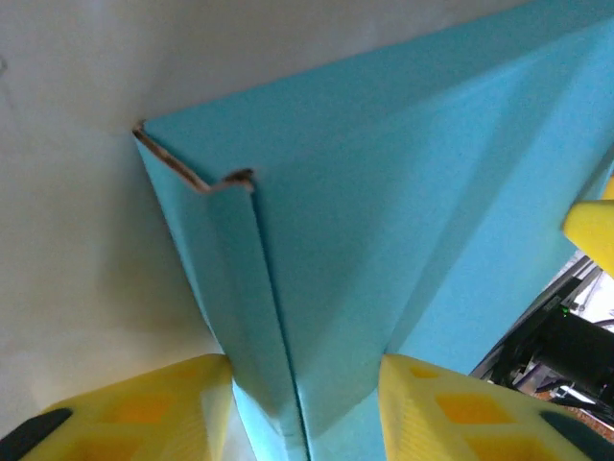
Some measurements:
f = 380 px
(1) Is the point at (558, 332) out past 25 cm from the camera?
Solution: yes
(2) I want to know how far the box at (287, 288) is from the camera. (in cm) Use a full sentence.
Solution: In camera coordinates, the box at (287, 288) has a depth of 6.1 cm.
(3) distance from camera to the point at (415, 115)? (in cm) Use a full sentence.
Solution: In this image, the depth of the point at (415, 115) is roughly 6.4 cm.
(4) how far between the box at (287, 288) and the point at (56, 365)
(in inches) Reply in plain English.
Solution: Straight-line distance, the box at (287, 288) to the point at (56, 365): 1.8 in.
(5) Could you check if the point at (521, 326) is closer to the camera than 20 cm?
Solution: no
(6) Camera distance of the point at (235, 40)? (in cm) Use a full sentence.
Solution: From the lens, the point at (235, 40) is about 6.6 cm away.
